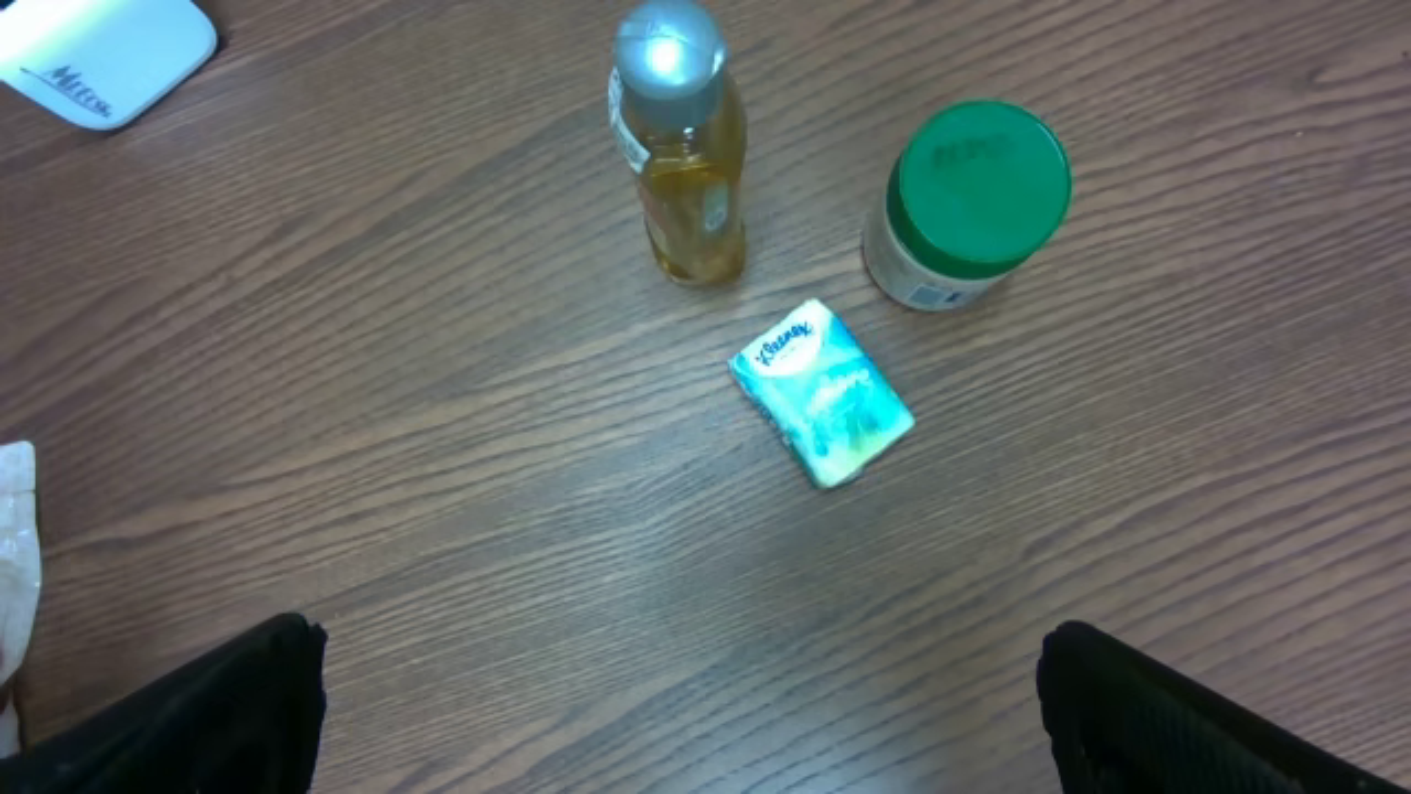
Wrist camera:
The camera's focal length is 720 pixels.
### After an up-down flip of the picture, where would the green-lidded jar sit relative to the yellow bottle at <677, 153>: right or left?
Right.

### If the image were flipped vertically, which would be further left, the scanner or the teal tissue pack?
The scanner.

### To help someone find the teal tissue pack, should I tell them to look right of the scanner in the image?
Yes.

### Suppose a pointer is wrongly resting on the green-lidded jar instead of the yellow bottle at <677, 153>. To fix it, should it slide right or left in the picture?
Left.

